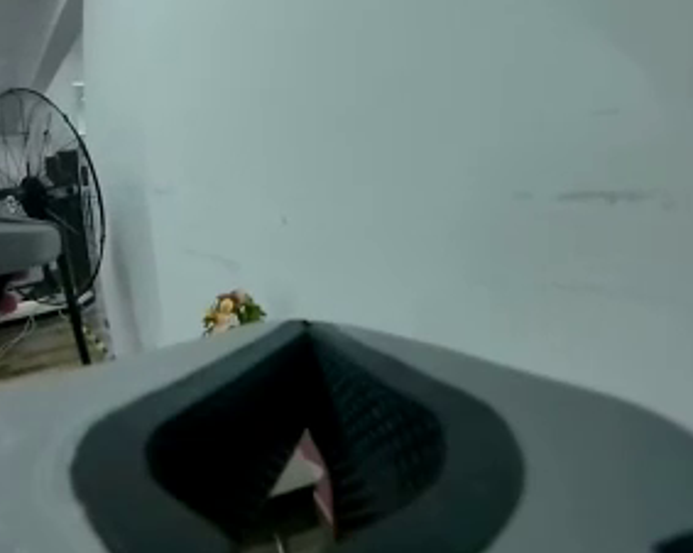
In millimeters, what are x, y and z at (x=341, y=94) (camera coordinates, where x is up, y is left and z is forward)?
(251, 6, 471)

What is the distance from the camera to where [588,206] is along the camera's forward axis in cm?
33.0

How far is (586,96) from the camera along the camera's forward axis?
0.956 feet

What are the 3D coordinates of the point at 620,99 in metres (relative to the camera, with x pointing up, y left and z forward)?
(0.144, -0.261, 0.273)

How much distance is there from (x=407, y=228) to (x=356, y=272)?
4.65 inches

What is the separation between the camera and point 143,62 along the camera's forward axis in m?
0.855

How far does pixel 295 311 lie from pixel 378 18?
0.508 m

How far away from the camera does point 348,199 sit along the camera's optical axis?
52.5 centimetres

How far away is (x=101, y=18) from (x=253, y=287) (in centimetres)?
130.6

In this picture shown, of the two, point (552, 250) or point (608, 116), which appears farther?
point (552, 250)

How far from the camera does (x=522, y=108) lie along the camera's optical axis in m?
0.335

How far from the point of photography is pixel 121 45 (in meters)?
0.944

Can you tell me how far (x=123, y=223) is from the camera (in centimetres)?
123.6

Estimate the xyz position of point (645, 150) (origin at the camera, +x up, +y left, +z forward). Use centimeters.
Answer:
(9.4, -27.8, 27.8)

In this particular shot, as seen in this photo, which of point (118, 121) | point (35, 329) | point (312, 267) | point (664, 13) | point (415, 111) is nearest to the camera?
point (664, 13)

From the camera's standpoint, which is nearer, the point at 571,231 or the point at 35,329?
the point at 571,231

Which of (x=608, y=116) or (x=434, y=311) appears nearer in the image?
(x=608, y=116)

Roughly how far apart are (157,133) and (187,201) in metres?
0.238

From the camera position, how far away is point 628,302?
337mm

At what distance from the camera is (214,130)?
699 millimetres

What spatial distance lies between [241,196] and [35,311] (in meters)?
2.637

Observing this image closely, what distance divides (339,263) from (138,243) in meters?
0.912

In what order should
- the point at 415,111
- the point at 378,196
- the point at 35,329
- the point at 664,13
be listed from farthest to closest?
the point at 35,329 → the point at 378,196 → the point at 415,111 → the point at 664,13
